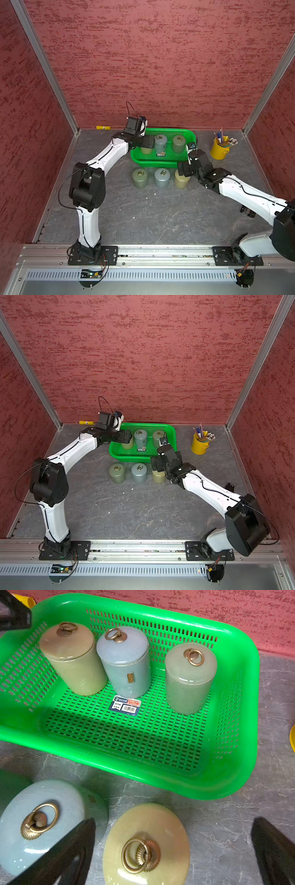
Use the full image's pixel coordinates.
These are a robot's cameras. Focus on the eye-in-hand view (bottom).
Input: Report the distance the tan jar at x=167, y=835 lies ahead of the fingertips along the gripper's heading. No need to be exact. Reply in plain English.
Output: Looks like 36mm.
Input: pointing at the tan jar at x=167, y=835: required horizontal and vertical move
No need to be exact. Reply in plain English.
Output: Go 3mm left and 59mm down.
